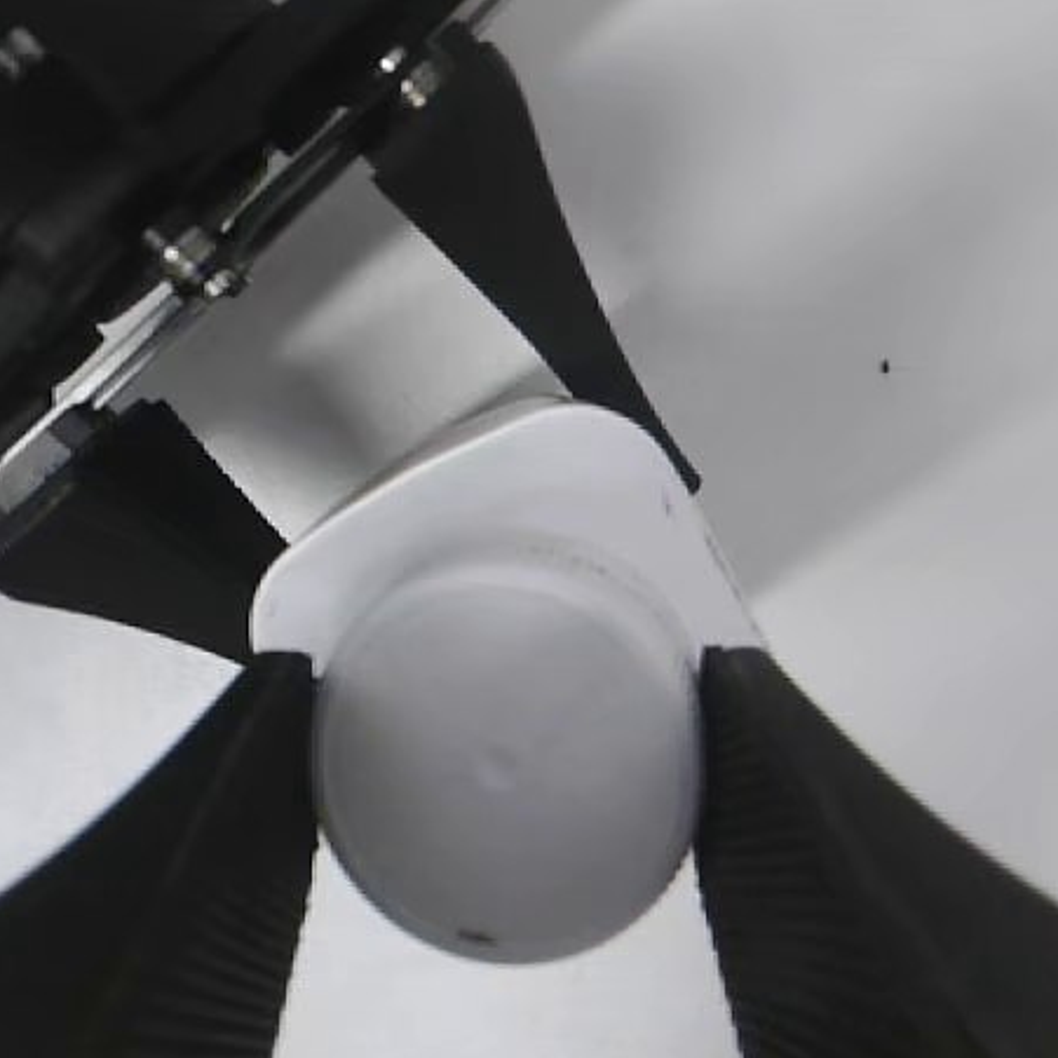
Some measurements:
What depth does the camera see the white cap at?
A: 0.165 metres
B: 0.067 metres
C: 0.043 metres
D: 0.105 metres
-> D
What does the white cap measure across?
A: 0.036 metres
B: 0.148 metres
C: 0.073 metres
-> A
